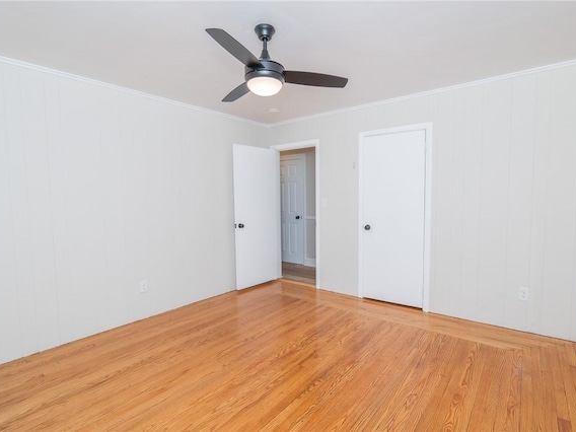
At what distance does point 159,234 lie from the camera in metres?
3.55

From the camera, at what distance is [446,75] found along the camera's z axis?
2.84 metres

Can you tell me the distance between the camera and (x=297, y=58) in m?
2.47

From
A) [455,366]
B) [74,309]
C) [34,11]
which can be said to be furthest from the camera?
[74,309]

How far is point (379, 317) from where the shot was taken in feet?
10.8

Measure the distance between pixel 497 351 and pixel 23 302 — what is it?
394 cm

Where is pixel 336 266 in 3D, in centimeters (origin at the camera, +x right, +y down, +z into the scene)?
(65, 67, 418)

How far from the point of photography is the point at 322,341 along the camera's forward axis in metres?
2.79

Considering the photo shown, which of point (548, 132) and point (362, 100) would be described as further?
point (362, 100)

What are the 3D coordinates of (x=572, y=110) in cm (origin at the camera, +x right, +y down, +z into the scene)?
(240, -89, 257)

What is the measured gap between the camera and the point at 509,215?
289cm

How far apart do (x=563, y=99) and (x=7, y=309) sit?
194 inches

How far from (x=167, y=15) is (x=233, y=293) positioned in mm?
3246

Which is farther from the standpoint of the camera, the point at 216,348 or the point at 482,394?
the point at 216,348

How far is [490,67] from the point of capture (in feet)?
8.74

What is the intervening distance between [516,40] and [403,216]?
1.90m

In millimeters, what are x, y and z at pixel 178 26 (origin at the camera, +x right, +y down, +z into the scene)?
(-704, -1225, 2039)

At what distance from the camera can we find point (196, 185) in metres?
3.90

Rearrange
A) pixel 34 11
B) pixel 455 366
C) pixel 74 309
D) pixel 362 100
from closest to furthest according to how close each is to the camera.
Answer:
pixel 34 11, pixel 455 366, pixel 74 309, pixel 362 100

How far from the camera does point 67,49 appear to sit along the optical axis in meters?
2.36

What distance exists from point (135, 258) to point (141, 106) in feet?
5.26

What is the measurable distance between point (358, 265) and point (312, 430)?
2.40m

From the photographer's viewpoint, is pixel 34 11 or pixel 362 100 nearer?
pixel 34 11
